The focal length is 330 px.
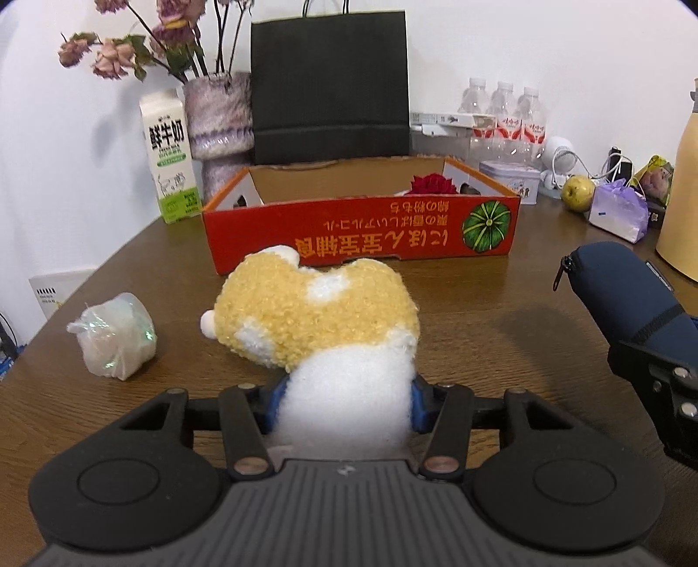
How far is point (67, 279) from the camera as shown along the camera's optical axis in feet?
2.430

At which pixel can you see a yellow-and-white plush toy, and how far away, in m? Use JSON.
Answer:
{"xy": [314, 318], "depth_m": 0.130}

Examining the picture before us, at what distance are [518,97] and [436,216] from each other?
1.553 ft

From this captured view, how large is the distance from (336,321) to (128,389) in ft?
0.585

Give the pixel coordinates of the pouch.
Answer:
[628,292]

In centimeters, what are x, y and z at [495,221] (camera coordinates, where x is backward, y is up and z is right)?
(-31.5, 7.3, 15.7)

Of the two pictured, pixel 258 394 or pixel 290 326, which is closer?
pixel 258 394

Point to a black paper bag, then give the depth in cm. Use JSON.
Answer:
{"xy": [330, 83], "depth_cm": 43.9}

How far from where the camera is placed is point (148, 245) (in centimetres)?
41.9

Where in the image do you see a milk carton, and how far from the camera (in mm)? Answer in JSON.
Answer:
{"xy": [168, 157], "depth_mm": 449}

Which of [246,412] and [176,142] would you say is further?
[176,142]

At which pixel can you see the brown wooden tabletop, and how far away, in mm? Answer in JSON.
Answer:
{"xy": [480, 314], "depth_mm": 253}

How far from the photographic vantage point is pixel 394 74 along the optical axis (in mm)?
423

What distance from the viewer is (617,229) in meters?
0.391

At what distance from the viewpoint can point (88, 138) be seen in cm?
54.1

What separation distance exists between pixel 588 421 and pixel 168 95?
679mm

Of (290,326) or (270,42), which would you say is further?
(270,42)

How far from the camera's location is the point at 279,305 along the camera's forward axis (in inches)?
5.33

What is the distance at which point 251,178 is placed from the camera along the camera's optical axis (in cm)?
48.0

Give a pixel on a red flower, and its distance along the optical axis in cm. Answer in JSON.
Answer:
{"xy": [433, 183], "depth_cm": 33.0}

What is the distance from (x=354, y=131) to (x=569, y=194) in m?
0.402

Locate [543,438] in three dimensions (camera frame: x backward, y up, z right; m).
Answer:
(-0.061, -0.035, 0.047)

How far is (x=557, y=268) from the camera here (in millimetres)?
315
